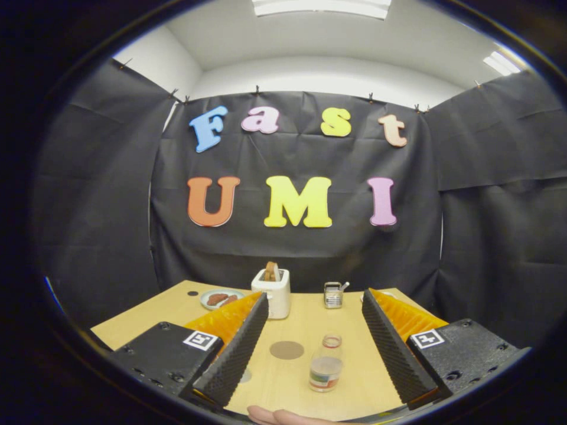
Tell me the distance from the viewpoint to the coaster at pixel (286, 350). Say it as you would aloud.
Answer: thirty-nine centimetres
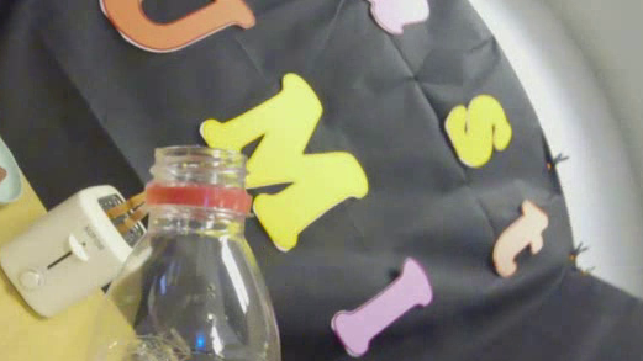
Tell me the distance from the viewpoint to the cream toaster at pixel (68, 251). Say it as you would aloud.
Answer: thirty-seven centimetres
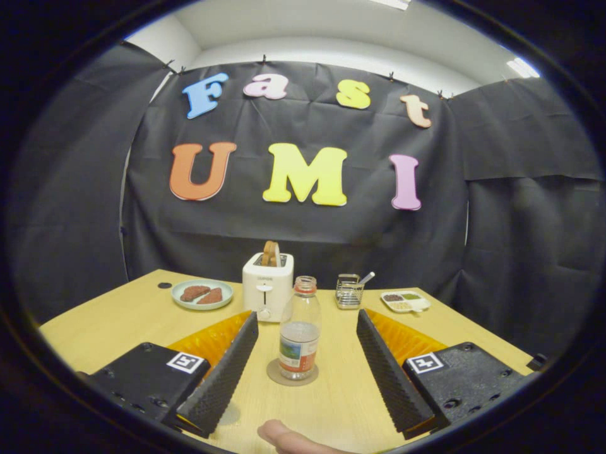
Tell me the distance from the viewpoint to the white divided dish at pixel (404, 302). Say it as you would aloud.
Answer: fifty-six centimetres
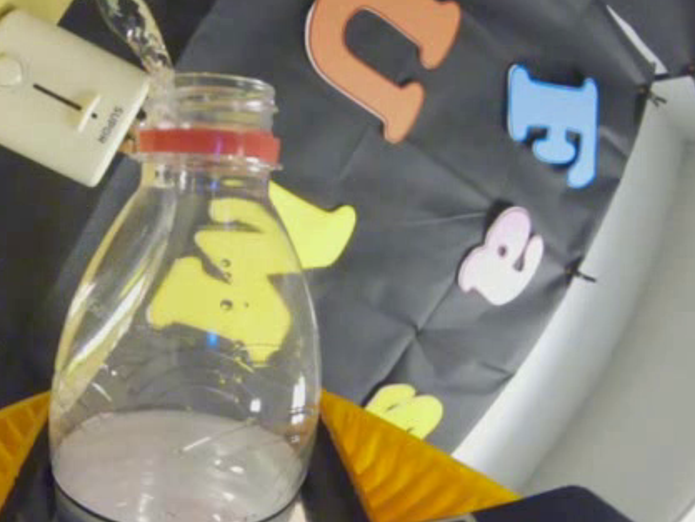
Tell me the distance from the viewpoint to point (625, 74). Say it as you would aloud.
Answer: one hundred thirty-one centimetres
